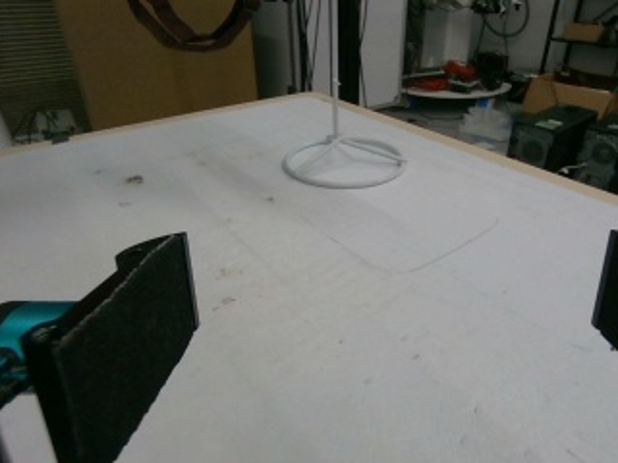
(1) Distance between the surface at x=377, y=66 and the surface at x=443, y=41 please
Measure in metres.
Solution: 0.77 m
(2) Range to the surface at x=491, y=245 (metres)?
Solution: 0.32 m
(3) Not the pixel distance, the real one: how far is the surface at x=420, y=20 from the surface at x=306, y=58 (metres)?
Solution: 1.76 m
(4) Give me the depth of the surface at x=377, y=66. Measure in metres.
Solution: 2.34 m
